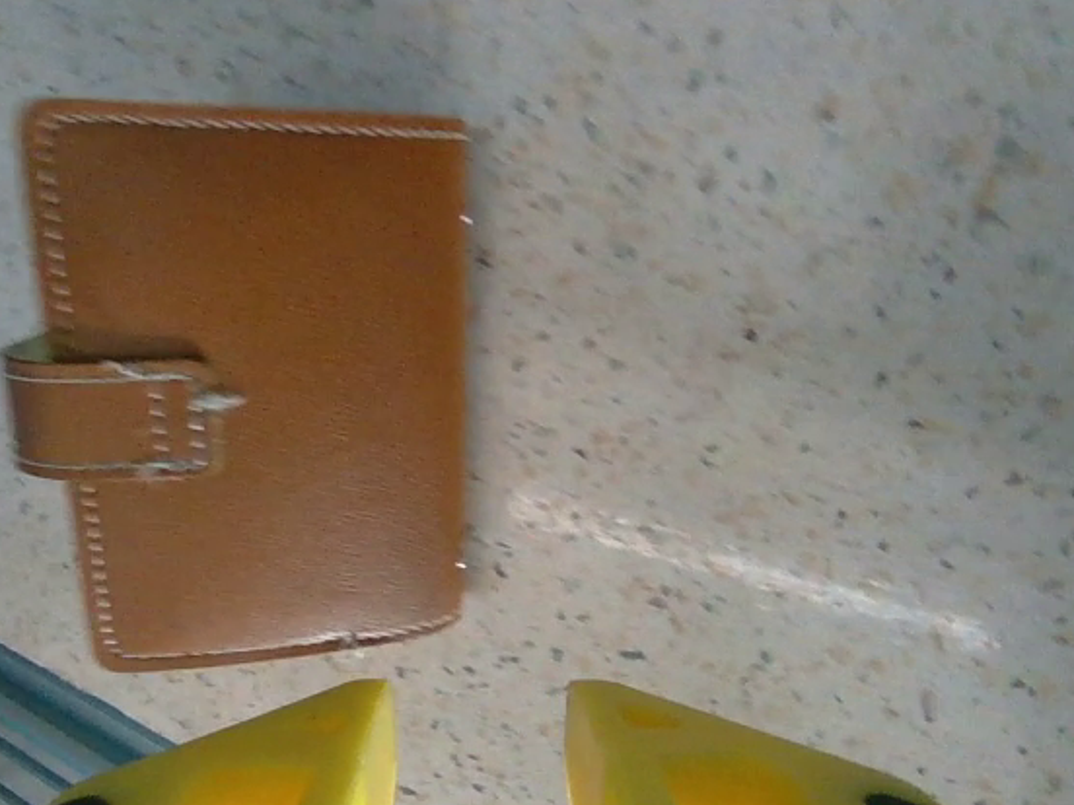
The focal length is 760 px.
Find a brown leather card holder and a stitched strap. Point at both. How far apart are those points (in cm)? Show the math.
Brown leather card holder: at (238, 387), depth ≈ 13.4 cm
Stitched strap: at (90, 420), depth ≈ 13.0 cm
Gap in the image plane ≈ 2.5 cm
Depth gap = 13.4 − 13.0 = 0.4 cm
Total distance = √(gap in the image plane² + depth gap²) = √(2.5² + 0.4²) = 2.5 cm
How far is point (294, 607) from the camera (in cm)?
15.2
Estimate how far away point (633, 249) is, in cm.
14.0
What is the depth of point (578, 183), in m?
0.142
